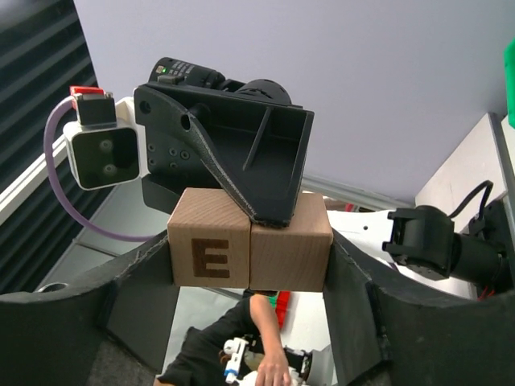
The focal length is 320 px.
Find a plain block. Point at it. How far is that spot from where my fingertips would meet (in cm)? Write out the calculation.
Where the fingertips would meet: at (252, 230), depth: about 14.9 cm
Plain block: at (290, 253), depth: about 11.3 cm
Ahead = object depth - fingertip depth = 11.3 - 14.9 = -3.6 cm
Right of the fingertips: about 1.5 cm
Down from the fingertips: about 0.4 cm
Distance = sqrt(ahead^2 + right^2 + down^2) = sqrt((-3.6)^2 + 1.5^2 + 0.4^2) = 3.9 cm
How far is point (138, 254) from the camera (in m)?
0.101
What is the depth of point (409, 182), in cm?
77.4
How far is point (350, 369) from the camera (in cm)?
6.5
